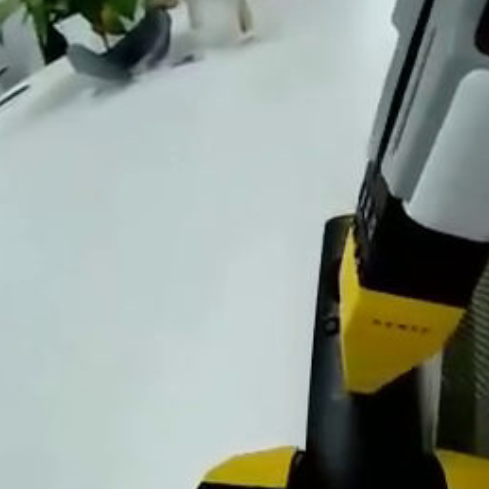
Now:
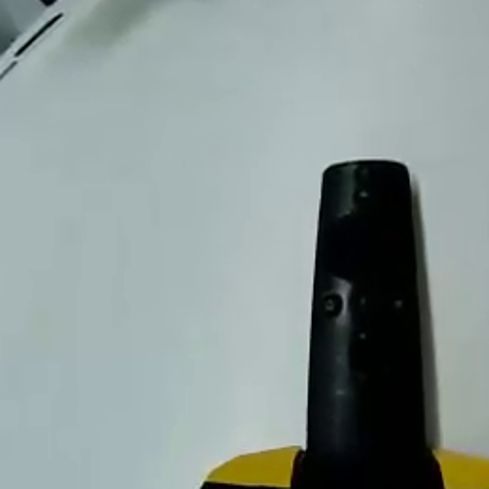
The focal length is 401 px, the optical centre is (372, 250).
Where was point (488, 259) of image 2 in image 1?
[44, 301]
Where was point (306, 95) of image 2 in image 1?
[59, 189]
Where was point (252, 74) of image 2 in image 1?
[53, 171]
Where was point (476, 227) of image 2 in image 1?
[54, 282]
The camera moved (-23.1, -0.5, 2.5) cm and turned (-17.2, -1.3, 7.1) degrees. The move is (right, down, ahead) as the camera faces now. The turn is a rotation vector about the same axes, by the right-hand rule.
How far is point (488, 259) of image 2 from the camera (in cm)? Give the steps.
Same point in image 1: (44, 301)
Lens distortion: too large to triangulate
Depth by eye ≈ 15.7 cm
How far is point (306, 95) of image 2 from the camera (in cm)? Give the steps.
Same point in image 1: (59, 189)
Lens distortion: too large to triangulate
Depth by eye ≈ 22.0 cm
